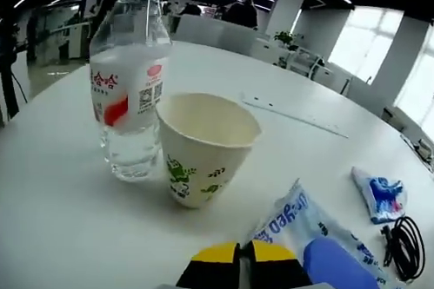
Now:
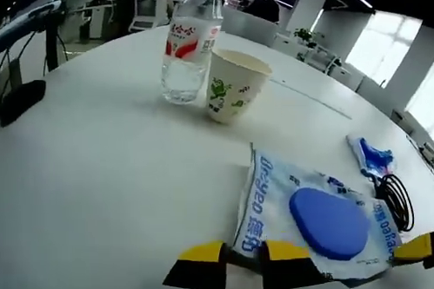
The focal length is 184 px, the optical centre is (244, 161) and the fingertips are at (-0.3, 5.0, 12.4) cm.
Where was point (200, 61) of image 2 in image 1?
[144, 123]
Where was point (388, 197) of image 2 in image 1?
[399, 242]
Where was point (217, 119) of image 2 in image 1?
[186, 204]
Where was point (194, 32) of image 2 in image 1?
[118, 82]
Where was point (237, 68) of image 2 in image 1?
[200, 145]
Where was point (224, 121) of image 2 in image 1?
[197, 205]
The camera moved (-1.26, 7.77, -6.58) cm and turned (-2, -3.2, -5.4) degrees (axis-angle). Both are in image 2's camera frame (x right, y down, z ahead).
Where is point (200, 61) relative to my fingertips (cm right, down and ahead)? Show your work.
In image 1: (144, 123)
Lens distortion: too large to triangulate
Depth by eye ≈ 18.2 cm
Right of the camera ≈ -5.0 cm
Down from the camera ≈ -11.4 cm
Offset = (right, down, depth) - fingertips = (-5.0, -11.4, 18.2) - (-0.3, 5.0, 12.4) = (-4.7, -16.4, 5.8) cm
If I closed now, would that point be between the fingertips? no
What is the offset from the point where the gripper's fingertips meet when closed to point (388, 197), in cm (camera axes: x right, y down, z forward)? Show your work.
In image 1: (399, 242)
Lens distortion: too large to triangulate
Depth by eye ≈ 22.0 cm
Right of the camera ≈ 22.6 cm
Down from the camera ≈ 5.6 cm
Offset = (right, down, depth) - fingertips = (22.6, 5.6, 22.0) - (-0.3, 5.0, 12.4) = (22.9, 0.6, 9.6) cm
If I closed now, would that point be between the fingertips? no
